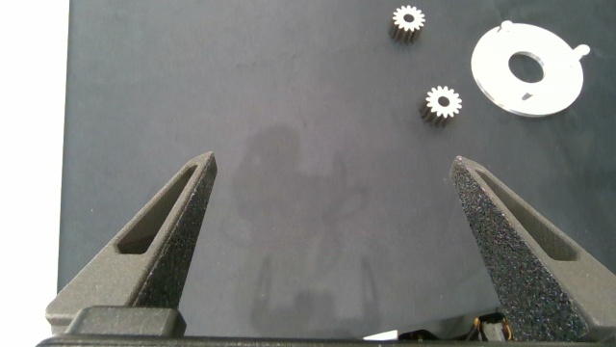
**Question:** In this image, is the spot at pixel <367, 75> over 1000 mm away from the camera? True or false?
**Answer:** False

**Question:** What's the straight distance from the disc near <549, 93> over to the spot at pixel <359, 119>? Answer in a sentence.
**Answer:** A straight line from the disc near <549, 93> to the spot at pixel <359, 119> would be 246 mm long.

**Question:** Any idea how far the spot at pixel <477, 215> is from the spot at pixel <202, 167>? Answer in a sentence.
**Answer:** The spot at pixel <477, 215> and the spot at pixel <202, 167> sit about 96 mm from each other.

**Question:** Please report the distance between the lens and the disc near <549, 93>. Answer in a sentence.
**Answer:** The estimated depth of the disc near <549, 93> from the camera is 395 mm.

